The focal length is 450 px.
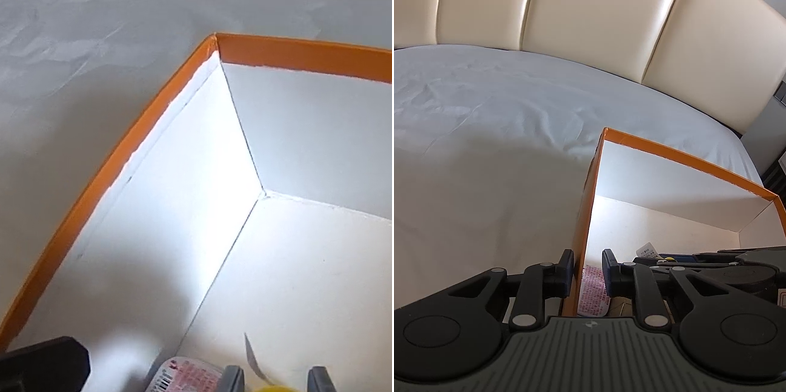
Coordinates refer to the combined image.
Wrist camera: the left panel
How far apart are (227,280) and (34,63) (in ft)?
1.355

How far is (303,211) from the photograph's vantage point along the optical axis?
0.866ft

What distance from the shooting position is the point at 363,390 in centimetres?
19.1

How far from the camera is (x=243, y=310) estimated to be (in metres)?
0.237

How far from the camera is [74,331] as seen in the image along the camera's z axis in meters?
0.164

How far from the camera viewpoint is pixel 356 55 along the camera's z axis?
16.8 cm

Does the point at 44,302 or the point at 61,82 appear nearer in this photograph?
the point at 44,302

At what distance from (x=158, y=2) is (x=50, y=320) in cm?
46.1

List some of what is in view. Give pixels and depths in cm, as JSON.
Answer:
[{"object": "grey-white bed sheet", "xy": [103, 12], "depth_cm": 55.2}, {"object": "pink-printed packet", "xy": [182, 379], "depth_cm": 20.2}]

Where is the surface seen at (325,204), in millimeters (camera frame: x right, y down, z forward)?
(76, 4, 260)

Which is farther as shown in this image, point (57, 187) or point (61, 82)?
point (61, 82)

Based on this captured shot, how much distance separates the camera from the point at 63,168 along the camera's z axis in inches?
14.47

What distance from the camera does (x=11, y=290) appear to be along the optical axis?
30.3 cm

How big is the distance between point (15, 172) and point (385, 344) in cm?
33.2

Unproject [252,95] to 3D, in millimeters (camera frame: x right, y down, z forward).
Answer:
(26, -49, 217)

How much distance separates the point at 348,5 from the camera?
40.6cm

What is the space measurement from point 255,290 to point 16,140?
29.7cm

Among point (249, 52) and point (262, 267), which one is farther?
point (262, 267)
